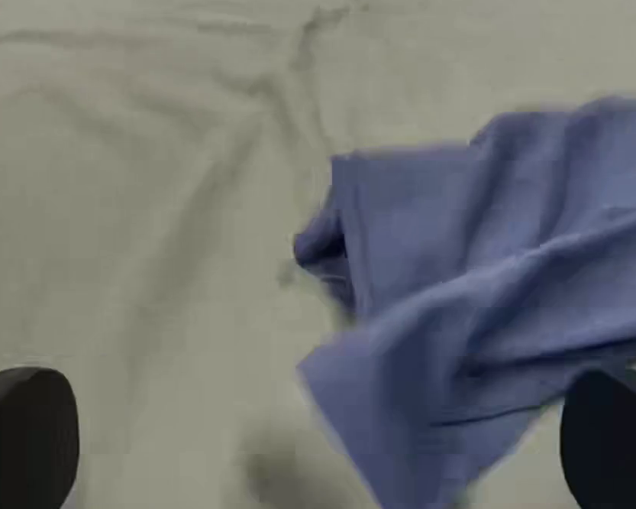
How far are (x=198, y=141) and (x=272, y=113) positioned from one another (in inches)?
1.88

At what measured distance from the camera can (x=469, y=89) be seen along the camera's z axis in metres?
0.239

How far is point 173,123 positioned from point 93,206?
0.250 feet

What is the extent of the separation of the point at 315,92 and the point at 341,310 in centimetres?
14.5

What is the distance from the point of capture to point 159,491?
0.149 meters

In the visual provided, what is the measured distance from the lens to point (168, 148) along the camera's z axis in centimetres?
24.9

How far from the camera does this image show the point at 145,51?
333 millimetres

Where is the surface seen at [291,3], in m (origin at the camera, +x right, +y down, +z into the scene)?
(-0.025, -0.222, 0.341)

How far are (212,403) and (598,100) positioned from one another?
26.2 cm

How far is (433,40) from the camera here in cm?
27.4

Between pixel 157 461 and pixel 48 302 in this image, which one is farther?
pixel 48 302

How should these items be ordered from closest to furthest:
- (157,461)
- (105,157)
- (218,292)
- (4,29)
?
(157,461) → (218,292) → (105,157) → (4,29)

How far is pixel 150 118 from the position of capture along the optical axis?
27.2cm

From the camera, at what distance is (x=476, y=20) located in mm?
286

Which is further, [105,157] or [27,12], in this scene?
[27,12]

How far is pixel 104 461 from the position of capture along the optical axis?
0.513 feet

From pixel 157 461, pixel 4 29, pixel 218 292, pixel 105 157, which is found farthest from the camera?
pixel 4 29

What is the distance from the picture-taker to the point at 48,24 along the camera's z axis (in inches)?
17.60

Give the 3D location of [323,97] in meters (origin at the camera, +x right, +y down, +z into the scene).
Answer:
(0.003, -0.096, 0.254)

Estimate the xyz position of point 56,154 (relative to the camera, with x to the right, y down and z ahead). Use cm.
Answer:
(-18.6, -6.3, 26.7)

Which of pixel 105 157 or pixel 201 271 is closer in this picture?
pixel 201 271

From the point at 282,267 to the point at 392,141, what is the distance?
0.091 meters

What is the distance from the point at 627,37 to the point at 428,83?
183mm
